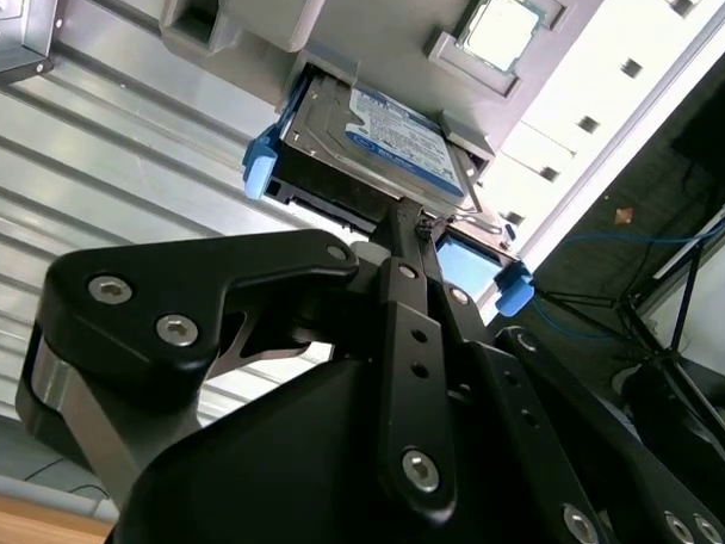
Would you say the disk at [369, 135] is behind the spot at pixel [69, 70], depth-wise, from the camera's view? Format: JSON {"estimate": false}
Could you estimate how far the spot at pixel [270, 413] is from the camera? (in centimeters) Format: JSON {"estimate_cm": 7.1}
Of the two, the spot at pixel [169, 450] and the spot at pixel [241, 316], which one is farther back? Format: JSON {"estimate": "spot at pixel [241, 316]"}
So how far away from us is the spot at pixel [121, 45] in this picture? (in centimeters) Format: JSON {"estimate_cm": 28.4}
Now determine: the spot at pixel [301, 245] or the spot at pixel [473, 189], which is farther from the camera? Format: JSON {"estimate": "spot at pixel [473, 189]"}
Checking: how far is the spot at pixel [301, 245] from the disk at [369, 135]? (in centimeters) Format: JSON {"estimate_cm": 11.3}
